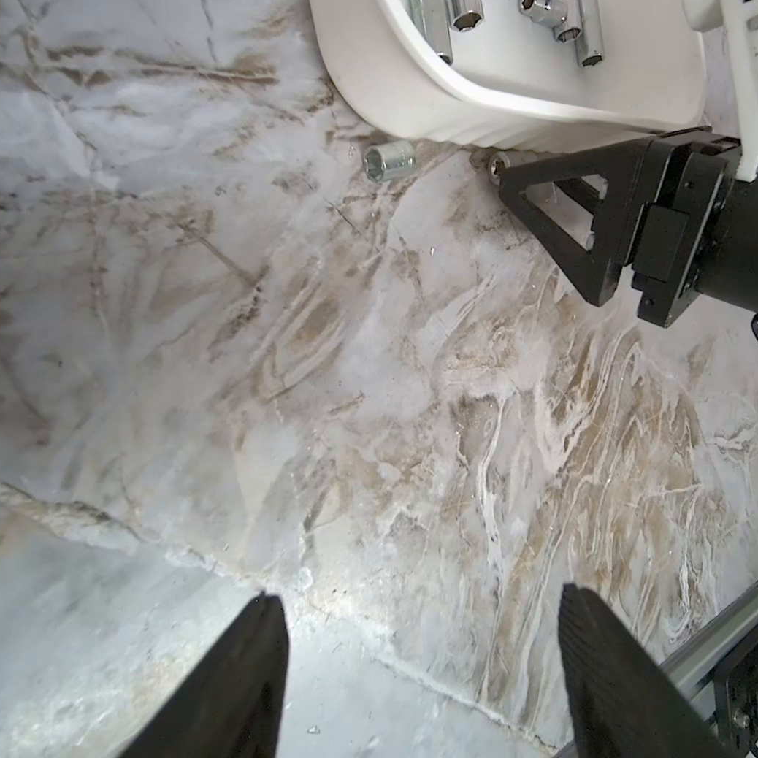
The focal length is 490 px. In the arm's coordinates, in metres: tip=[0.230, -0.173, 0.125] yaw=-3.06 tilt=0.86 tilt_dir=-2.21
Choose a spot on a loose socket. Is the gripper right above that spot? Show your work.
Loose socket: pixel (388, 161)
Where the gripper would land: (242, 517)
Gap right in the picture ≈ 0.052 m
Gap up in the picture ≈ 0.139 m
Picture right, in the arm's axes = (cos(yaw), sin(yaw)) = (cos(-3.06), sin(-3.06)) = (-0.997, -0.082)
Picture up, in the arm's axes = (-sin(yaw), cos(yaw)) = (0.082, -0.997)
Move = gap right * picture right + gap up * picture up = 0.052 * (-0.997, -0.082) + 0.139 * (0.082, -0.997) = (-0.040, -0.143) m
Target = tip + move = (0.230, -0.173) + (-0.040, -0.143) = (0.190, -0.316) m
Length of the move = sqrt((-0.040)^2 + (-0.143)^2) = 0.148 m
Lined up (within 0.02 m)? 0.148 >= 0.02, so no
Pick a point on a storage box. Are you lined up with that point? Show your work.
Storage box: pixel (416, 96)
Where the gripper would land: (242, 517)
Gap right in the picture ≈ 0.043 m
Gap up in the picture ≈ 0.149 m
Picture right, in the arm's axes = (cos(yaw), sin(yaw)) = (cos(-3.06), sin(-3.06)) = (-0.997, -0.082)
Picture up, in the arm's axes = (-sin(yaw), cos(yaw)) = (0.082, -0.997)
Move = gap right * picture right + gap up * picture up = 0.043 * (-0.997, -0.082) + 0.149 * (0.082, -0.997) = (-0.031, -0.152) m
Target = tip + move = (0.230, -0.173) + (-0.031, -0.152) = (0.199, -0.325) m
Length of the move = sqrt((-0.031)^2 + (-0.152)^2) = 0.155 m
Lined up (within 0.02 m)? 0.155 >= 0.02, so no
